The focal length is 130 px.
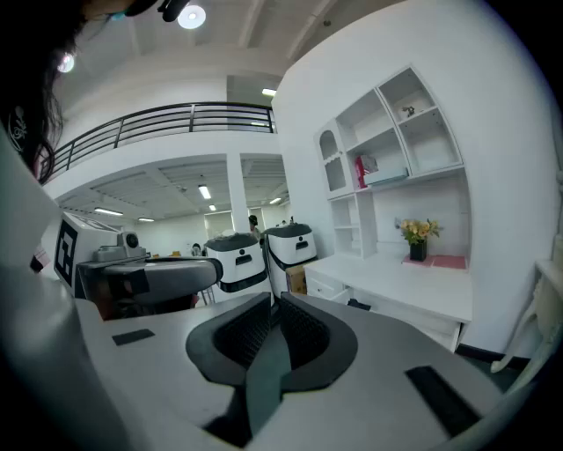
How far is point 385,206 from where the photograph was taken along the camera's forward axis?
2.860ft

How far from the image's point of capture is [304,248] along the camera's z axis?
56.85 inches

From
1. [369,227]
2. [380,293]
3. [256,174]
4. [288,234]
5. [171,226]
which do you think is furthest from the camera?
[171,226]

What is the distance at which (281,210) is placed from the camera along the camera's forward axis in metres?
5.263

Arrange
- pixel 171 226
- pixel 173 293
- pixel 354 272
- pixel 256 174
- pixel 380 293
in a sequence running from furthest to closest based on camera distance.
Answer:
pixel 171 226 > pixel 256 174 > pixel 354 272 > pixel 380 293 > pixel 173 293

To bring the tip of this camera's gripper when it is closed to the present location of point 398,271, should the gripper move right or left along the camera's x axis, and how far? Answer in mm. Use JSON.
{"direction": "right", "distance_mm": 667}

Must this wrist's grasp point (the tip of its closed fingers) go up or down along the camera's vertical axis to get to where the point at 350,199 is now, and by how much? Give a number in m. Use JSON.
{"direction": "up", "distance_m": 0.293}

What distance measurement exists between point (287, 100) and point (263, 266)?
2.495 m

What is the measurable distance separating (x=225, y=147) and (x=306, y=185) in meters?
1.374

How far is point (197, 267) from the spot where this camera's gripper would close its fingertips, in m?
0.067

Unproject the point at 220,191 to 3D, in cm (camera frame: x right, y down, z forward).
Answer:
(-186.6, -105.6, 388.9)

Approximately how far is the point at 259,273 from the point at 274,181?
3219mm

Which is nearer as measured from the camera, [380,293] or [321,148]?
[380,293]

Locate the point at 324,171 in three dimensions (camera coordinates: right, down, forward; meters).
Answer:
(0.386, -0.477, 1.097)

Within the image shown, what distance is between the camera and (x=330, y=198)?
3.607ft

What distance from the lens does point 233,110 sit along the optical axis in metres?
1.988

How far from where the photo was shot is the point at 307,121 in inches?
56.88

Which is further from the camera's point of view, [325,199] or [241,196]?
[241,196]

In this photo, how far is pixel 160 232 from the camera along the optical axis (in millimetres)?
4464

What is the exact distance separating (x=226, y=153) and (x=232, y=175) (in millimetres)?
375

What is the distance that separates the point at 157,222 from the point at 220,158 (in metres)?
4.950

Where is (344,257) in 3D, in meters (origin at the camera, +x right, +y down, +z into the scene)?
(0.527, 0.265, 1.022)

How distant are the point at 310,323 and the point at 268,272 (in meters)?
1.569

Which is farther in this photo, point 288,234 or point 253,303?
point 288,234

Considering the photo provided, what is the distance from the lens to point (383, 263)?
28.79 inches

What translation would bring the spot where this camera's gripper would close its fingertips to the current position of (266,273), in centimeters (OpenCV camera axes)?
(-13.5, 45.8, 126.5)

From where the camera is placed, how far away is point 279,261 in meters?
1.423
